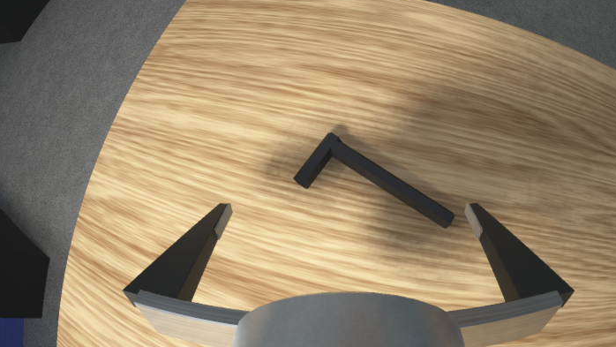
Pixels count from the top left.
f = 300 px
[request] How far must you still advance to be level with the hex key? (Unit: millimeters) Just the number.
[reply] 26
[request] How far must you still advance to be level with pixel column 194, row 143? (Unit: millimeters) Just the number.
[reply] 46
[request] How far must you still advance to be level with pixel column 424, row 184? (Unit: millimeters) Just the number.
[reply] 30
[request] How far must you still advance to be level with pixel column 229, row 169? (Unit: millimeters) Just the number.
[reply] 35
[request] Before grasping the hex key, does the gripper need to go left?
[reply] no
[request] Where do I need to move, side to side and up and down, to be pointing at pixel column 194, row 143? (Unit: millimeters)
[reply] left: 94; up: 10
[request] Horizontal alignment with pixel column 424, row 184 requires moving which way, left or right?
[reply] right
